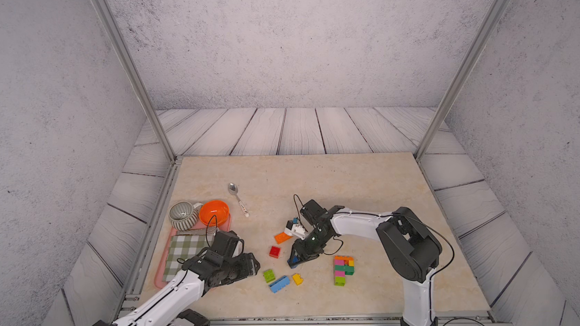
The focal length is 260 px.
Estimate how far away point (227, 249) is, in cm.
68.1
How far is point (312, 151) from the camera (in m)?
1.26
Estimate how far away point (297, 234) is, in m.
0.87
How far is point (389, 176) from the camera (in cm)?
116.1
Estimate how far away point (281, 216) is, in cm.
102.8
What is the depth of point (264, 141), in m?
1.21
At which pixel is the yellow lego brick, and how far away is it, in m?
(297, 279), 0.858 m
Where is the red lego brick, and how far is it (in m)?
(274, 251), 0.913 m
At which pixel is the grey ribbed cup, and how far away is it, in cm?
(183, 216), 101.8 cm
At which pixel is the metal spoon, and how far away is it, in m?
(232, 187), 1.099 m
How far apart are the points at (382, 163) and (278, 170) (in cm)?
48.8
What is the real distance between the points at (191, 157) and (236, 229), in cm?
47.9
